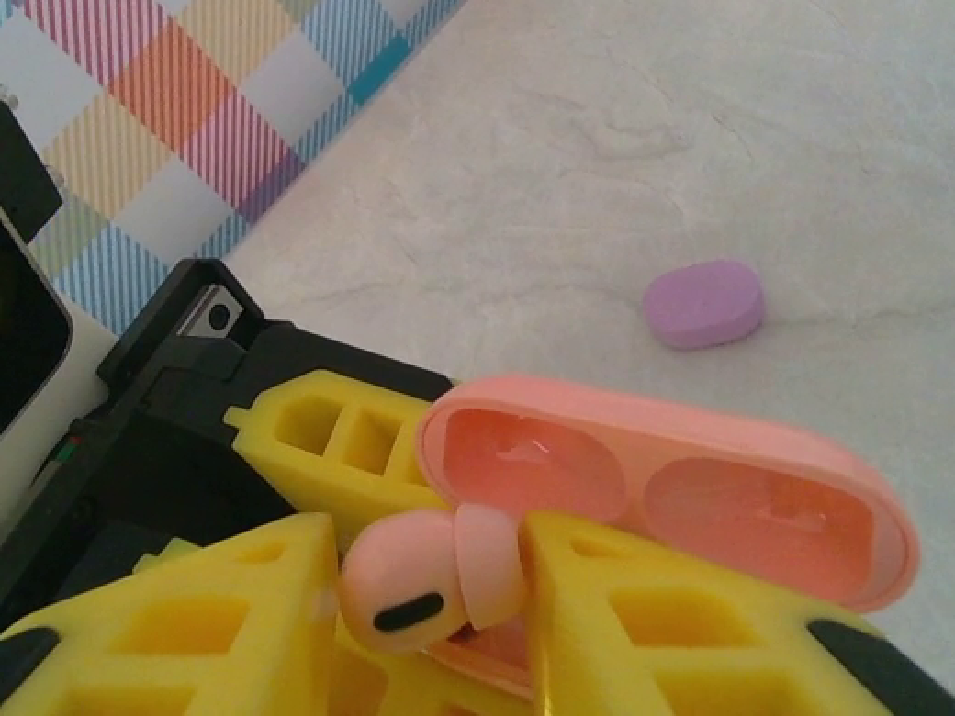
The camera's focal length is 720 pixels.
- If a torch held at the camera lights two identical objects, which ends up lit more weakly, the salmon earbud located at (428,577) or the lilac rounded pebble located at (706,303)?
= the lilac rounded pebble
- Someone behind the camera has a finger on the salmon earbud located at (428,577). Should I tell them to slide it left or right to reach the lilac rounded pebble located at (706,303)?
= right
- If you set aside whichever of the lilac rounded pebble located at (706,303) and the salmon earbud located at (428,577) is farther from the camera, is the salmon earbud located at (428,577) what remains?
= yes
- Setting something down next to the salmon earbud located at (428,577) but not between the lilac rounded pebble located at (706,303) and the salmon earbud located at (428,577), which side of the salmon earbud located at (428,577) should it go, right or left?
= left
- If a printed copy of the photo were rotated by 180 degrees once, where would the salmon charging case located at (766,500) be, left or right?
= left
